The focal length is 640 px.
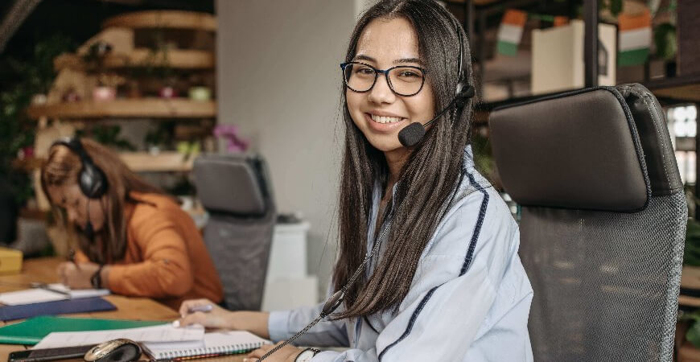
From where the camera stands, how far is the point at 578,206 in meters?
1.06

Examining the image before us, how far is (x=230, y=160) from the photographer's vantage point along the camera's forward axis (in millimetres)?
2059

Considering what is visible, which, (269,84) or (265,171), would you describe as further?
(269,84)

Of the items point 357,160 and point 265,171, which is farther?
point 265,171

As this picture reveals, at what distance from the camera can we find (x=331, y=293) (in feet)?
4.03

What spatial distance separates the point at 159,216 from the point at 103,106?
273 centimetres

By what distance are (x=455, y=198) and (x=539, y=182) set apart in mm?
252

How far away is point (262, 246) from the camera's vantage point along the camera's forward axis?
2070mm

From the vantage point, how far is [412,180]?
3.22 ft

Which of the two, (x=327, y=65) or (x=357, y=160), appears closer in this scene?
(x=357, y=160)

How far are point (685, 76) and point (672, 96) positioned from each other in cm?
20

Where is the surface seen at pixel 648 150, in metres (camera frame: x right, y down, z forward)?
(0.43, -0.04, 0.91)

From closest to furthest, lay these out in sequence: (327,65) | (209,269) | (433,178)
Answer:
(433,178) → (209,269) → (327,65)

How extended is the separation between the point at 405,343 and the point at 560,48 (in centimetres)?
187

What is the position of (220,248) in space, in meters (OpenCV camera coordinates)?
(-0.45, 0.23, 2.20)

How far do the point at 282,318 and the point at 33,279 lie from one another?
1114mm

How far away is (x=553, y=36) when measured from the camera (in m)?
2.41

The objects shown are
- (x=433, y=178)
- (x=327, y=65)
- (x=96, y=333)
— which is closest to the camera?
(x=433, y=178)

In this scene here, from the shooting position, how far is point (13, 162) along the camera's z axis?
17.1 feet

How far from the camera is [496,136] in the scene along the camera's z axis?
1.17 m

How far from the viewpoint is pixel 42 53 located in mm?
4969

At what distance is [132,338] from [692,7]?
152 centimetres

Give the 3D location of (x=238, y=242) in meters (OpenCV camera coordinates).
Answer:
(-0.37, 0.21, 2.13)
